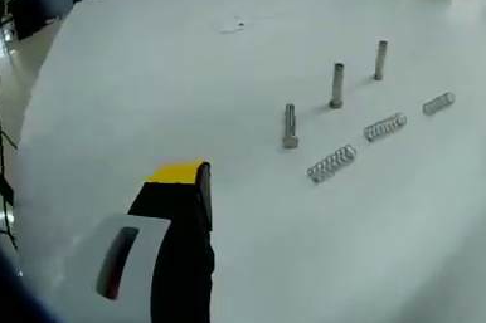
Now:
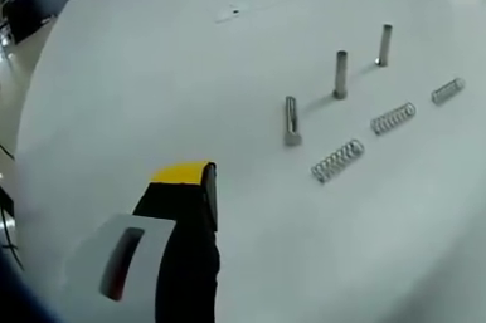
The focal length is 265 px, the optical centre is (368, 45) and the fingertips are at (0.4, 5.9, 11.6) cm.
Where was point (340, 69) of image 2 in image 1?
[337, 80]
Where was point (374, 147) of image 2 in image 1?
[366, 153]
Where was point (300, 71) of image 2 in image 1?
[299, 79]
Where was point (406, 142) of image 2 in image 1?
[397, 149]
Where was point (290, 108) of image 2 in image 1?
[289, 115]
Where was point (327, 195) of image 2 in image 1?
[323, 197]
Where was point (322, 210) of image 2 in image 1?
[318, 211]
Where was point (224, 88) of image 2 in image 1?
[227, 92]
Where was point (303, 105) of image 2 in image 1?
[301, 112]
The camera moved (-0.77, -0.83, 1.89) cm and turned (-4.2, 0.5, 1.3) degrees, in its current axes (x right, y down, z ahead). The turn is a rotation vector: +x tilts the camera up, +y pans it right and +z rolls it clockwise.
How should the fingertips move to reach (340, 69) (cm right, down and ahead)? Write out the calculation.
In image 1: (337, 80)
Lens distortion: small
Corrected for the turn = (337, 80) rotated by (4.2, -0.5, -1.3) degrees = (335, 61)
Shift in y = 61 - 69 = -8 px, too small to triangulate
Depth ~ 27.8 cm
Right of the camera = (x - centre x) * depth / focal length = (340 - 368) * 27.8 / 265 = -2.9 cm
Down from the camera = (y - centre y) * depth / focal length = (69 - 45) * 27.8 / 265 = 2.5 cm
Offset = (right, down, depth) - fingertips = (-2.9, 2.5, 27.8) - (0.4, 5.9, 11.6) = (-3.3, -3.4, 16.2) cm
Would the fingertips close on that exact spot? no
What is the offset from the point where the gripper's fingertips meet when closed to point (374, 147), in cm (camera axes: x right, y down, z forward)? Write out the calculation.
In image 1: (366, 153)
Lens distortion: too large to triangulate
Depth ~ 24.5 cm
Right of the camera ~ 0.5 cm
Down from the camera ~ 10.0 cm
Offset = (right, down, depth) - fingertips = (0.5, 10.0, 24.5) - (0.4, 5.9, 11.6) = (0.1, 4.1, 12.9) cm
Would the fingertips close on that exact spot? no
